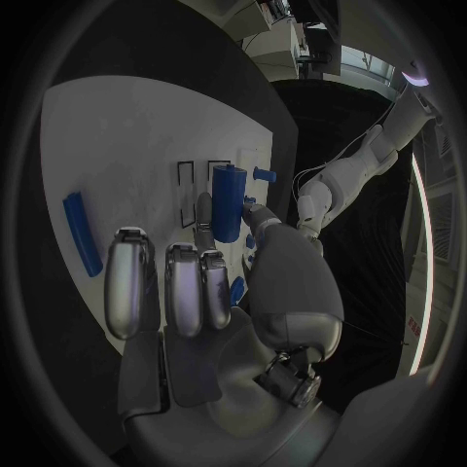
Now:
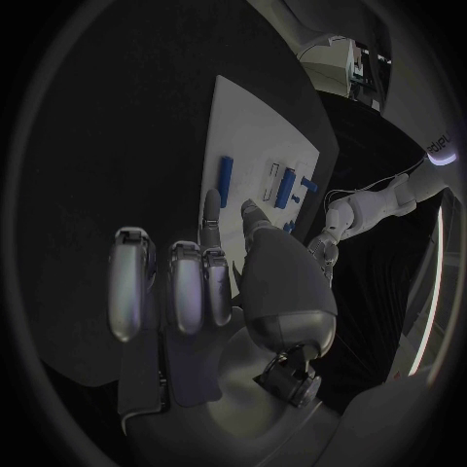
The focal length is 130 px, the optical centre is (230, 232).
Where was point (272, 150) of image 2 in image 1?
[180, 143]
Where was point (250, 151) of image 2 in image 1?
[129, 161]
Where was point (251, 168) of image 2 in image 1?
[142, 187]
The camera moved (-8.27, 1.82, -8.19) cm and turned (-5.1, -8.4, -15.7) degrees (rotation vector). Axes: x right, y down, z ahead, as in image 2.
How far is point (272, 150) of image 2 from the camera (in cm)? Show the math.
In image 1: (180, 143)
Lens distortion: too large to triangulate
Estimated depth ≈ 19.6 cm
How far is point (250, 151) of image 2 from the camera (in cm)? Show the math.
In image 1: (129, 161)
Lens distortion: too large to triangulate
Estimated depth ≈ 16.9 cm
